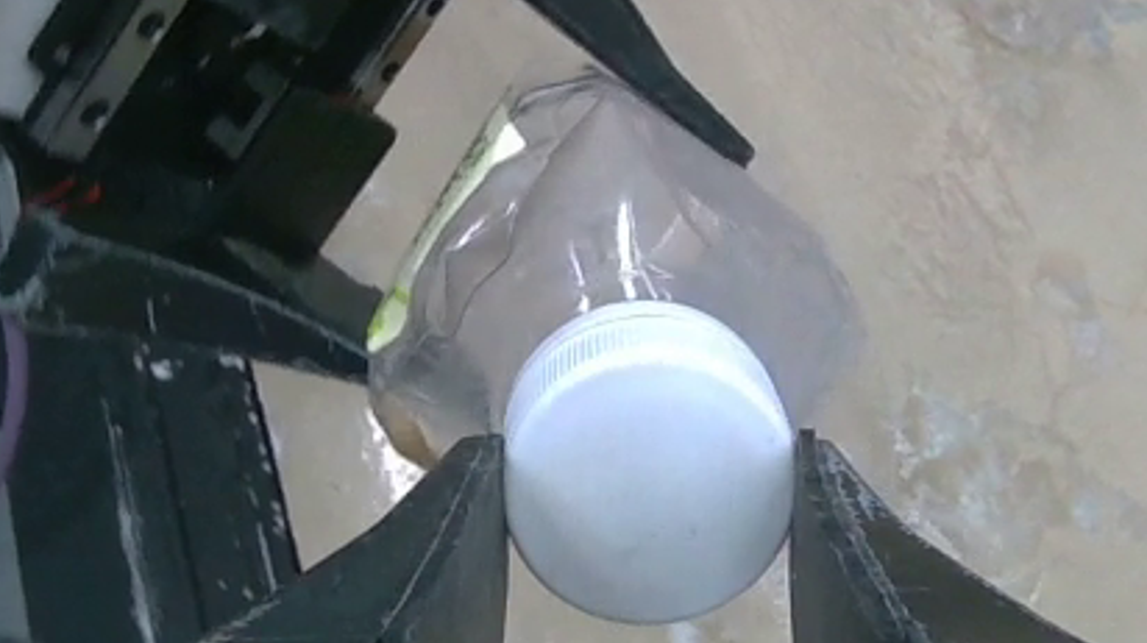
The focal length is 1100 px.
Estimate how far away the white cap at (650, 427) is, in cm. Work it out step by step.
Physical size ≈ 4.1 cm
Edges: (650, 302), (650, 622)
Size in pixels = 622 - 302 = 320 px
Distance = focal length * physical size / size in pixels = 1100 * 4.1 / 320 = 14.1 cm
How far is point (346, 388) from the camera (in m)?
0.475
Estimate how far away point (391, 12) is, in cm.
25.8
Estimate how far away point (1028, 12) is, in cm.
50.3
